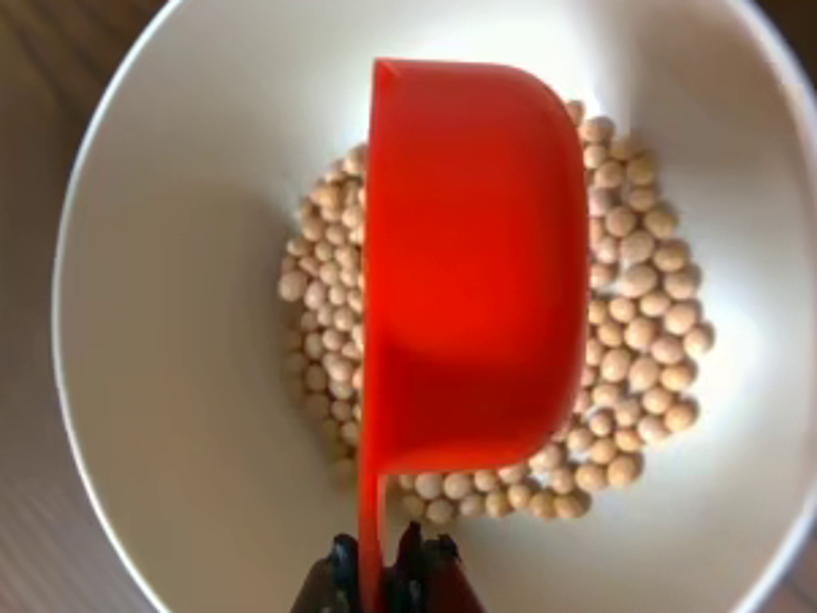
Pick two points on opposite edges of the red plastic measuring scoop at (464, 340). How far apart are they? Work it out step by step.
Real size ~ 2.5 cm
Opposite edges: (364, 338), (581, 343)
Size in pixels = sqrt((581 - 364)**2 + (343 - 338)**2) = 217 px
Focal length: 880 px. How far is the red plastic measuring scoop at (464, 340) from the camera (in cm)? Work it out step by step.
Depth = focal length * real size / size in pixels = 880 * 2.5 / 217 = 10.1 cm
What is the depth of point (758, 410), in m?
0.176
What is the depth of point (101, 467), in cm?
20.5
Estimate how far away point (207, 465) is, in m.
0.223
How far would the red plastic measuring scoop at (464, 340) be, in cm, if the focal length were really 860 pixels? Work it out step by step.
Depth = focal length * real size / size in pixels = 860 * 2.5 / 217 = 9.9 cm
